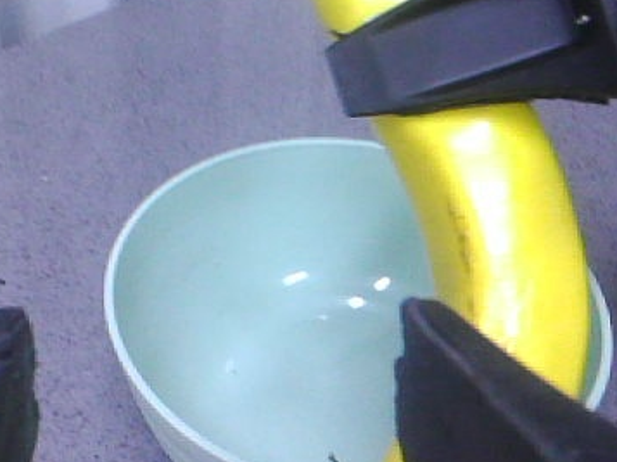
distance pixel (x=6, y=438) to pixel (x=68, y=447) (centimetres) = 31
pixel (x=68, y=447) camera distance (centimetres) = 39
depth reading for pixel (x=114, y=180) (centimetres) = 54
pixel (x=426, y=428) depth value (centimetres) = 11
